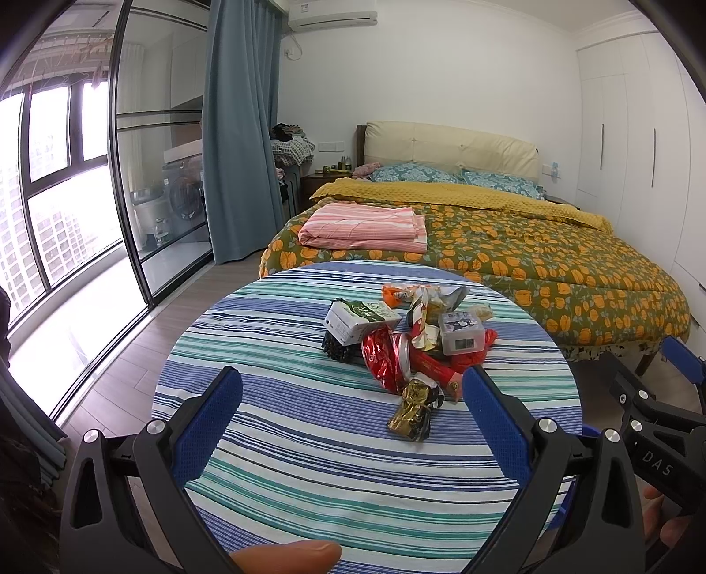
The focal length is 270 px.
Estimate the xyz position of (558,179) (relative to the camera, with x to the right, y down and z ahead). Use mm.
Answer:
(2140, -1201, 2002)

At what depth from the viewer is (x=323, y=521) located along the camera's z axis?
0.610ft

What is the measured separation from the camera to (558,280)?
60.5cm

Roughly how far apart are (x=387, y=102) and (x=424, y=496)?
2705 mm

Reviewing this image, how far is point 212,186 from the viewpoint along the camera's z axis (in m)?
1.514

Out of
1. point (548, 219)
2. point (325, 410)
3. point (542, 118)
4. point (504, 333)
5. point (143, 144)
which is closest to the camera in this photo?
point (325, 410)

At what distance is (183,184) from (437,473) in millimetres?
2589

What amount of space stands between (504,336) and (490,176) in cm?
211.3

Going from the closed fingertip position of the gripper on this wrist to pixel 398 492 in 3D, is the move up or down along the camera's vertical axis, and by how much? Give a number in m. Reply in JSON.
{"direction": "down", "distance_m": 0.159}

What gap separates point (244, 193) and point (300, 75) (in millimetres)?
1506

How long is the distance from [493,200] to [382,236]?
0.889m

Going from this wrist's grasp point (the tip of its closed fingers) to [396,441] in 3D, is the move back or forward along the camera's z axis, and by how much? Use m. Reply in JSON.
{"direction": "forward", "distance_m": 0.136}

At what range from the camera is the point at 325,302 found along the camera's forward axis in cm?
51.7

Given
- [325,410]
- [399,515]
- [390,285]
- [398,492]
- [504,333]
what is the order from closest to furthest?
1. [399,515]
2. [398,492]
3. [325,410]
4. [504,333]
5. [390,285]

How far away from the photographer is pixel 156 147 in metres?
1.401

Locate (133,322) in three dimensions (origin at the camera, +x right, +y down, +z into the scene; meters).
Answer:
(-1.259, 0.151, 1.174)

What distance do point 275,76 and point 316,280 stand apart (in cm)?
260.6

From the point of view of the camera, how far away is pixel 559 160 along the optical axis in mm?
1896

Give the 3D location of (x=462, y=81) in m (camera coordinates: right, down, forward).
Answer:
(1.020, -1.980, 1.761)

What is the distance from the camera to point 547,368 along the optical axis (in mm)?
342

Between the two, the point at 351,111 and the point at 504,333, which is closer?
the point at 504,333

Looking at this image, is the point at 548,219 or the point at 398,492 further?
the point at 548,219

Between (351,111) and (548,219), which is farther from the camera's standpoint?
(351,111)

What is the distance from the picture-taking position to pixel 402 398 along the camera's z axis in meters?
0.320

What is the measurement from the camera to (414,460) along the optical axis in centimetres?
24.5

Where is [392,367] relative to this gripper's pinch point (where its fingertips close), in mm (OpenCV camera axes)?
(50, 53, 193)

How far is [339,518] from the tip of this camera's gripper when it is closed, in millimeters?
183
